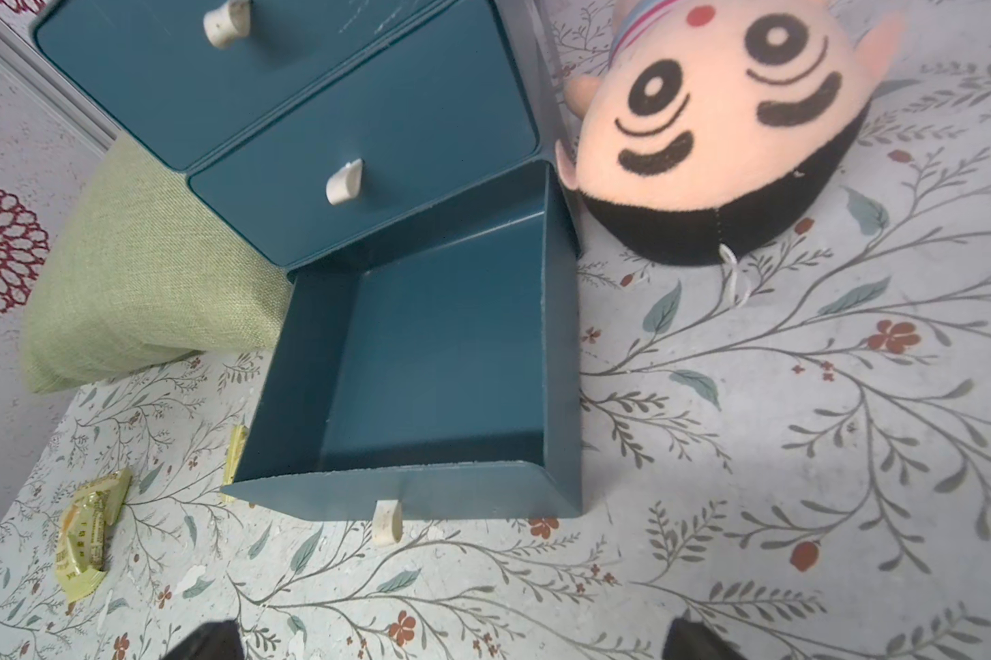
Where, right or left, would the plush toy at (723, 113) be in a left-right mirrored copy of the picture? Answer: Left
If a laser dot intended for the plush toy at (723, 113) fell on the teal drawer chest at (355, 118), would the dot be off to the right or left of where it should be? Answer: Left
